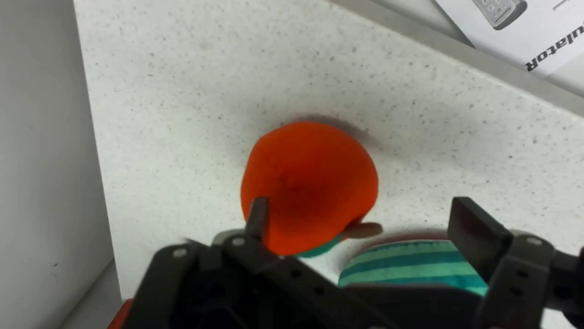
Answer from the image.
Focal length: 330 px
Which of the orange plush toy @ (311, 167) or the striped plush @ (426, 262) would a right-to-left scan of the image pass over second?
the orange plush toy
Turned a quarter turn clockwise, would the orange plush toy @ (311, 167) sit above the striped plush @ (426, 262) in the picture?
yes
